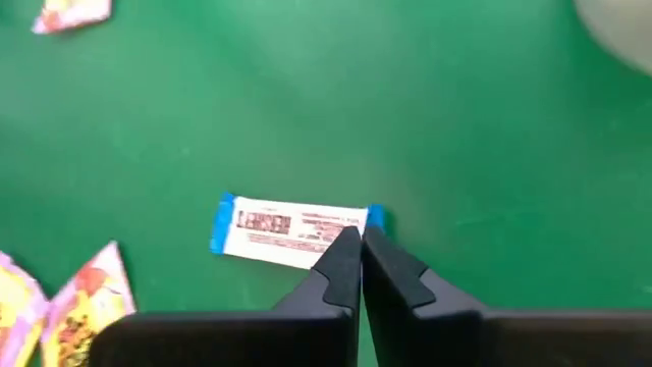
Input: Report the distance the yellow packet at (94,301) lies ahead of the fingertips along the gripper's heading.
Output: about 2.3 in
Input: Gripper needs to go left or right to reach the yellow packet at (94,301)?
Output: left
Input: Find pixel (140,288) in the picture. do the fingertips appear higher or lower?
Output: higher
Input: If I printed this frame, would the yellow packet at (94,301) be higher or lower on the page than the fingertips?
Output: lower
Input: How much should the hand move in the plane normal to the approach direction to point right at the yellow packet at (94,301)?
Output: 5.8 in left, 2.9 in down
